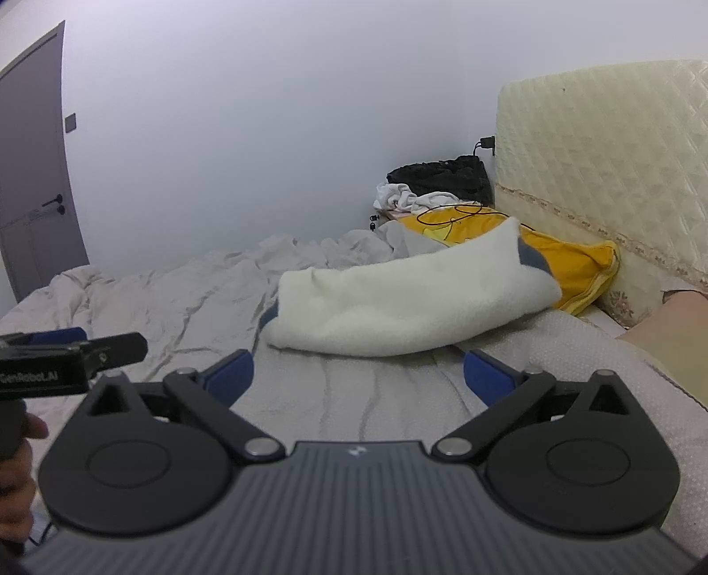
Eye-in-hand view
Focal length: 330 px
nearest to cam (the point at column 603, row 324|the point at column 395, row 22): the point at column 603, row 324
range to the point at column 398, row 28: 1.22 meters
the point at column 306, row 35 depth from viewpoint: 1.17 meters
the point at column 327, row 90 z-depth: 1.29 meters
